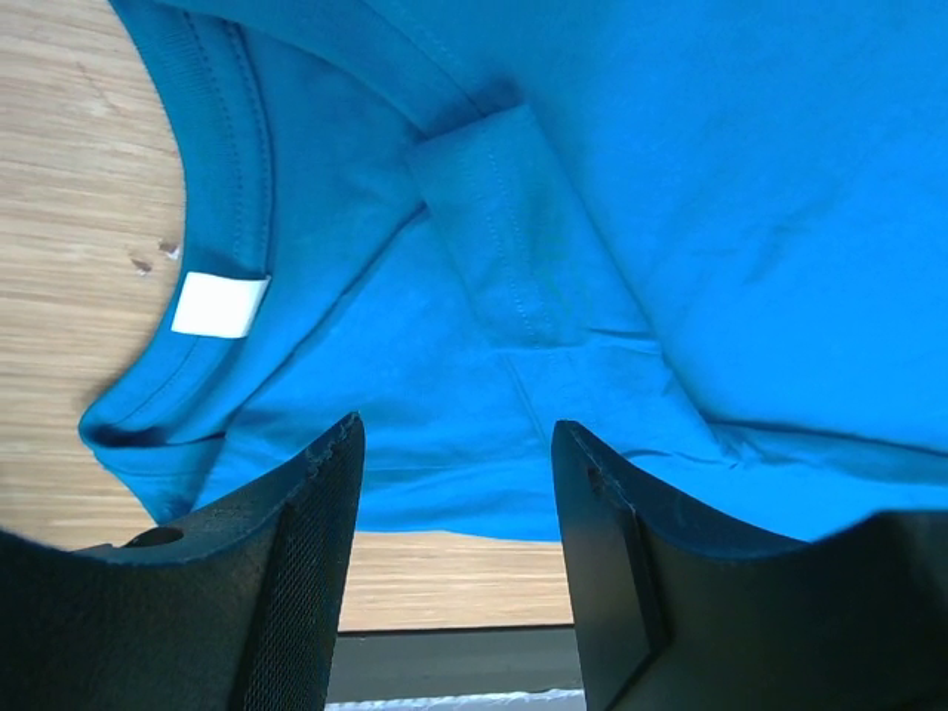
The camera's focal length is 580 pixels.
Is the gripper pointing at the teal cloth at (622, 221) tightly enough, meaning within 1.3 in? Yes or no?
no

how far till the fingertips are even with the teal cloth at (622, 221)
~7 cm

